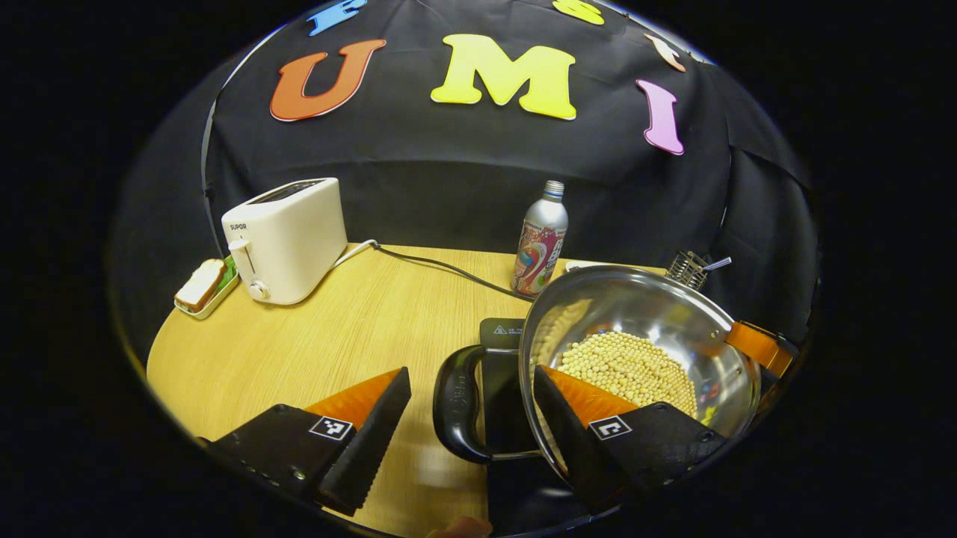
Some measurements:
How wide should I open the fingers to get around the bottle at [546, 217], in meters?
0.057 meters
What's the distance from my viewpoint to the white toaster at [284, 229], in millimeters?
The white toaster at [284, 229] sits about 225 millimeters away.
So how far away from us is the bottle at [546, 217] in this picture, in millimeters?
288 millimeters from the camera.
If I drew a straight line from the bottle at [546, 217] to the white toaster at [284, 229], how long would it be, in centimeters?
That's roughly 33.9 centimeters.
